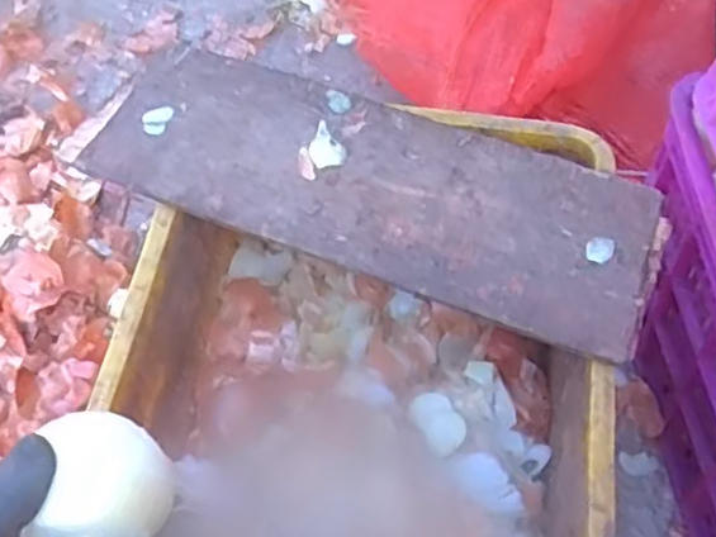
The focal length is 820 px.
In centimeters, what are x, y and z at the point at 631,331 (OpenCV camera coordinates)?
(19.5, 4.5, 58.3)

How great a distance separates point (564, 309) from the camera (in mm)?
596

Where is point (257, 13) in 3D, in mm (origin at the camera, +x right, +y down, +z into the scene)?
(-146, -372, 1194)

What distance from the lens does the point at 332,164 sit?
2.187 ft

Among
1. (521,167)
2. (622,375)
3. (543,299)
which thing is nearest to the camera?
(543,299)

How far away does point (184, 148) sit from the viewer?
0.683 meters

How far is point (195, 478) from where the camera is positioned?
66.3 cm

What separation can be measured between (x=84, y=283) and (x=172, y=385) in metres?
0.275

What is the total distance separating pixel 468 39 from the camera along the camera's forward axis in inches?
36.17

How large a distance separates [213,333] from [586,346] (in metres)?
0.362

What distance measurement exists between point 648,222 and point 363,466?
0.306 m

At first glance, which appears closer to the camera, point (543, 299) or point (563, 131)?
point (543, 299)

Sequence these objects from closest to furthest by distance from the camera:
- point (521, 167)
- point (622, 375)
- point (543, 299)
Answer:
point (543, 299)
point (521, 167)
point (622, 375)

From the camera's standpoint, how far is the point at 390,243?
62.8 cm

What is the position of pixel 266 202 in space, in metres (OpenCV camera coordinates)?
(-0.072, -0.053, 0.650)

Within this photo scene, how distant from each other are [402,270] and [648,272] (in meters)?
0.183

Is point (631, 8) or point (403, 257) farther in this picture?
point (631, 8)

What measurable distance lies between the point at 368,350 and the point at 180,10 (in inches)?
27.36

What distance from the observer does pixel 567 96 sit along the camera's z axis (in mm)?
950

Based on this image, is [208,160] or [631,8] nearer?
[208,160]

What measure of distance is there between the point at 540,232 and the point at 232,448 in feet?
1.016

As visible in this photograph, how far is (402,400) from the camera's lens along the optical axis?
2.395ft

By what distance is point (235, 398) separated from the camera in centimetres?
71.3
